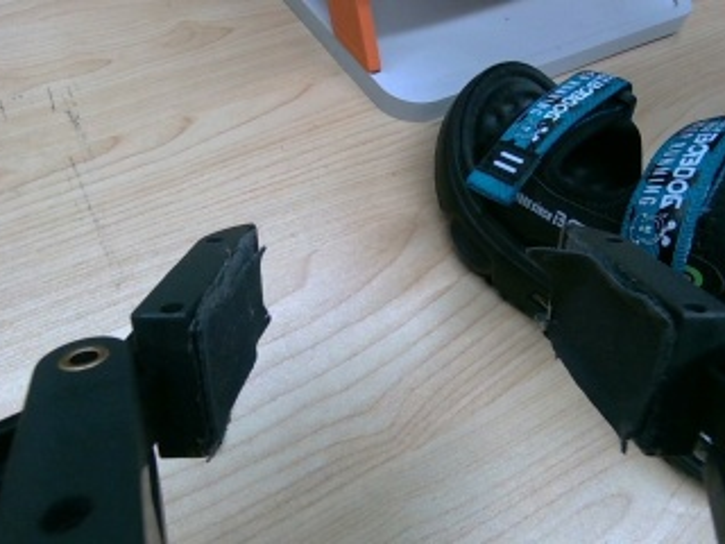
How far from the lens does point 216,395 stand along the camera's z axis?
81 mm

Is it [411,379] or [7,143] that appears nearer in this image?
[411,379]

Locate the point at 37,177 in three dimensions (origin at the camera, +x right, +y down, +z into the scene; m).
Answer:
(-0.136, -0.039, 0.206)

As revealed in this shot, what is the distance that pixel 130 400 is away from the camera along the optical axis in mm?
64

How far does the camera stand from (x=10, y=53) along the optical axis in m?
0.246

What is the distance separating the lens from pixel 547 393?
0.175 m

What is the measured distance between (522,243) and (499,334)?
3.6cm

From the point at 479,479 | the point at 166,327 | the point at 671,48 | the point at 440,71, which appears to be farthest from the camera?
the point at 671,48

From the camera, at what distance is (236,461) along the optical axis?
0.502ft

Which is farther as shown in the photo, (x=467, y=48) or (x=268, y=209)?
(x=467, y=48)

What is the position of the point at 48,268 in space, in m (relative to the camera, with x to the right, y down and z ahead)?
(-0.116, -0.001, 0.183)

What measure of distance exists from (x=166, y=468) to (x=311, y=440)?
0.044 m

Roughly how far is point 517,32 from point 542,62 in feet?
0.095

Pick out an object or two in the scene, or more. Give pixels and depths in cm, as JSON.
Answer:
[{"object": "white two-tier stand", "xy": [529, 46], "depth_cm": 27.9}]

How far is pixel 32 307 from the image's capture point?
0.174m

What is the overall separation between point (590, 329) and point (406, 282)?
0.109 metres

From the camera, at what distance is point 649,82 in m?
0.289

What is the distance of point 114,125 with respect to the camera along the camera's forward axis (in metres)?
0.226
